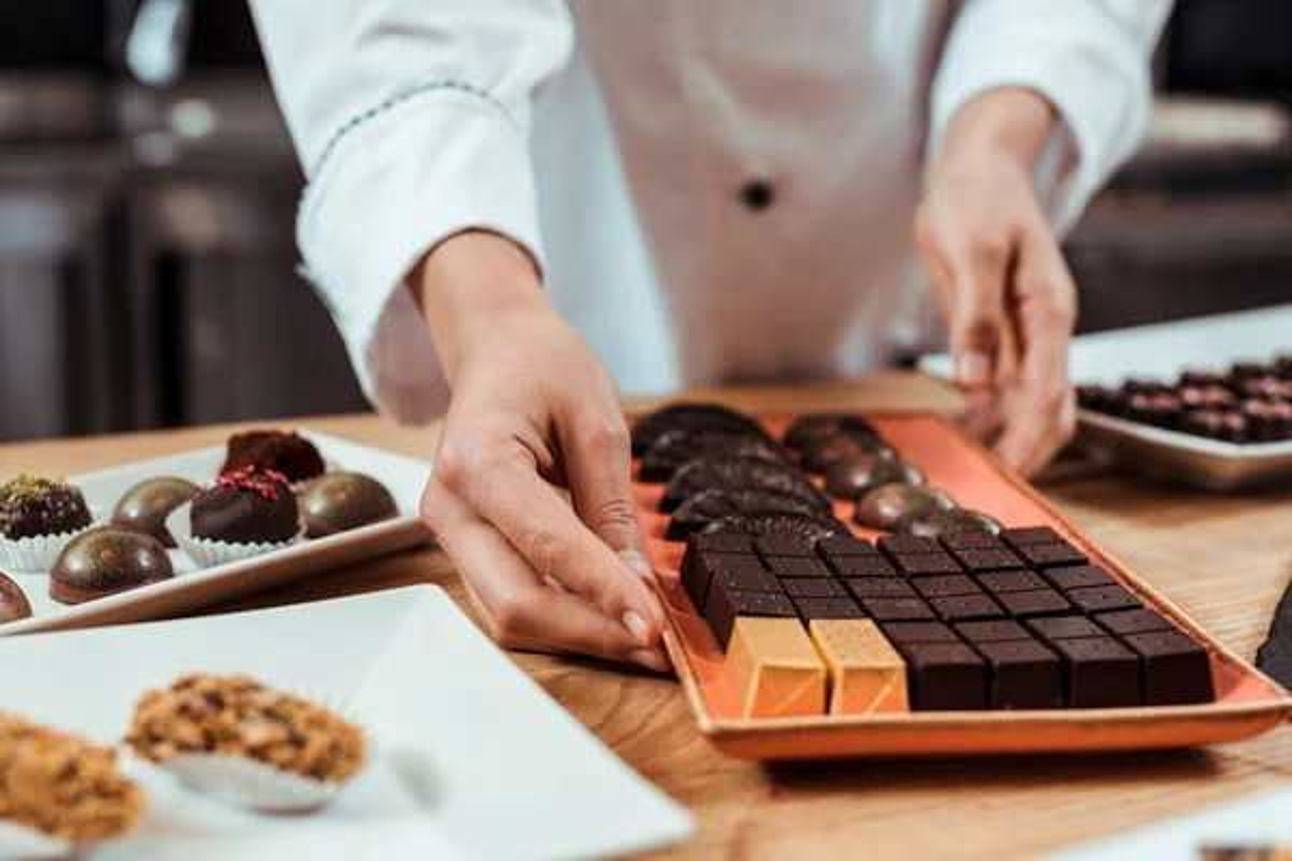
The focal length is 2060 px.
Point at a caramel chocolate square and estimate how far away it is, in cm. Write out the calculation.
Position in the image: (860, 668)
Edge pixels: (823, 620), (894, 711)
Size in the image = sqrt((894 - 823)^2 + (711 - 620)^2) = 115 px
True size ≈ 2.6 cm
Distance from the camera = focal length * true size / size in the image = 2060 * 2.6 / 115 = 46.6 cm
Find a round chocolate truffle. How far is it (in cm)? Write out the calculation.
Position in the image: (106, 565)
Edge pixels: (50, 577), (164, 549)
Size in the image = sqrt((164 - 50)^2 + (577 - 549)^2) = 117 px
True size ≈ 3.0 cm
Distance from the camera = focal length * true size / size in the image = 2060 * 3.0 / 117 = 52.8 cm
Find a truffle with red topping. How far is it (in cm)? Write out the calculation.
Position in the image: (246, 509)
Edge pixels: (190, 513), (298, 506)
Size in the image = sqrt((298 - 190)^2 + (513 - 506)^2) = 108 px
True size ≈ 2.9 cm
Distance from the camera = focal length * true size / size in the image = 2060 * 2.9 / 108 = 55.3 cm
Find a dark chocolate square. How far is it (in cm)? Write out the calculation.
Position in the image: (944, 676)
Edge pixels: (899, 651), (985, 694)
Size in the image = sqrt((985 - 899)^2 + (694 - 651)^2) = 96 px
True size ≈ 2.2 cm
Distance from the camera = focal length * true size / size in the image = 2060 * 2.2 / 96 = 47.2 cm
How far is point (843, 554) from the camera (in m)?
0.53
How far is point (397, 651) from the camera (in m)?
0.48
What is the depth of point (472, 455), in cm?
51.4
